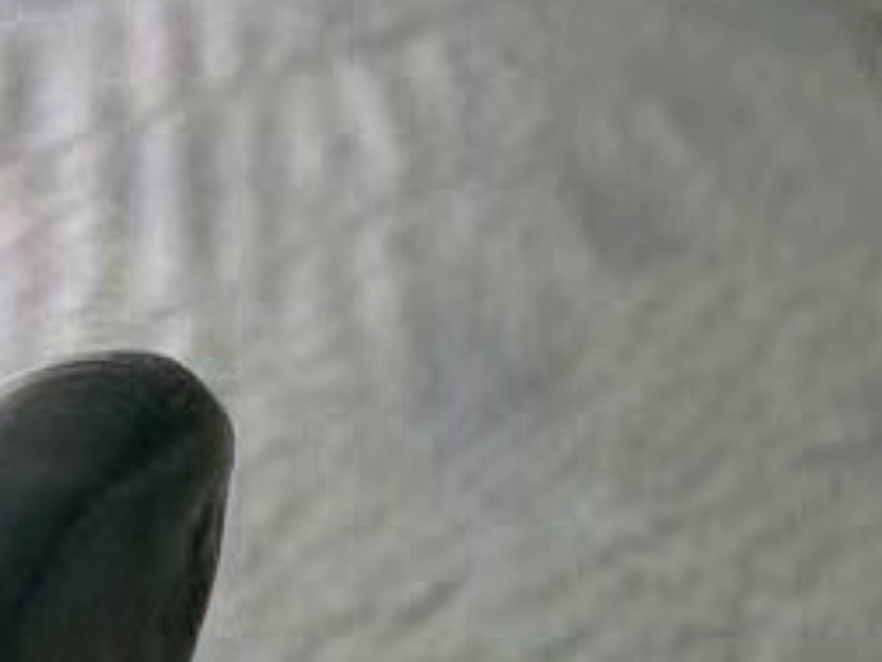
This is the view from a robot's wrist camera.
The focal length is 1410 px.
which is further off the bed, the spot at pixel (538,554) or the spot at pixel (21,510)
The spot at pixel (21,510)

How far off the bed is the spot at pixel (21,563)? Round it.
About 21cm

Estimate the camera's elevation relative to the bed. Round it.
About 26cm

